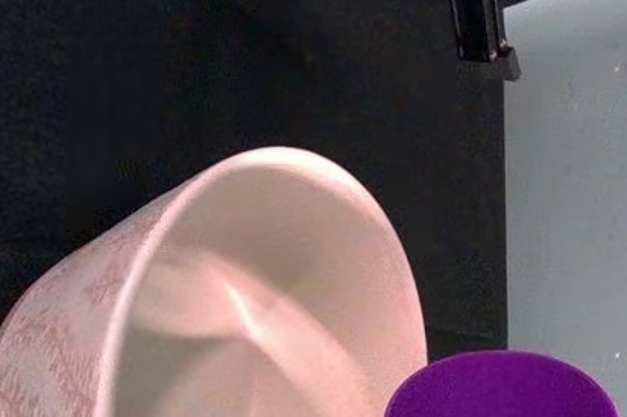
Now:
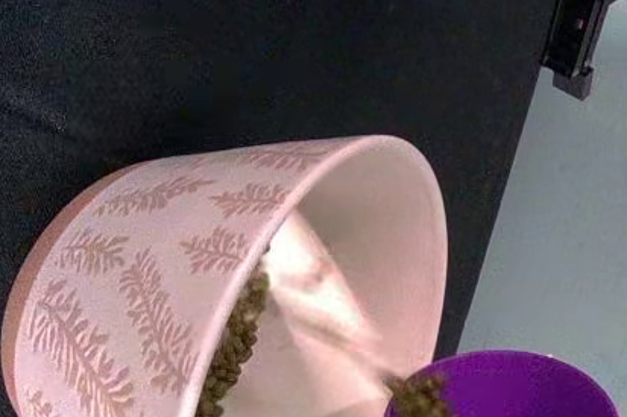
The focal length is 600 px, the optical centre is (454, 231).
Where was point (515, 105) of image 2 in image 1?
[485, 119]
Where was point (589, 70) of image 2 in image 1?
[510, 49]
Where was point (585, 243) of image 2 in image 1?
[614, 233]
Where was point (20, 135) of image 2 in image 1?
out of view
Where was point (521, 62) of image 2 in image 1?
[473, 75]
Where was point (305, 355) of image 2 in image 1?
[305, 395]
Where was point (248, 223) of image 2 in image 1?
[130, 250]
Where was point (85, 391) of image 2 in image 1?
out of view
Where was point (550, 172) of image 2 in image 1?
[558, 177]
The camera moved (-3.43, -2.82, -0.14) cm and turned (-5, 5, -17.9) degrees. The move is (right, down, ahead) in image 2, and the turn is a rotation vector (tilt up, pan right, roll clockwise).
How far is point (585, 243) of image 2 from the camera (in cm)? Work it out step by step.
In image 1: (614, 233)
Lens distortion: small
Corrected for the turn = (614, 233) rotated by (5, -5, 17.9) degrees = (560, 222)
Disparity in x = 560 − 585 = -25 px
Pixels from centre = 560 − 454 = 106 px
Depth = (focal length × move right − pixels from centre × move ahead) / disparity = (600 × (-3.43) − 106 × (-0.14)) / (-25) = (-2058 − (-14.84)) / (-25) = -2043.16 / (-25) = 81.7 cm
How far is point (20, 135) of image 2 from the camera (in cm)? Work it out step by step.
In image 1: out of view, so can't triangulate
Depth ≈ 14.6 cm
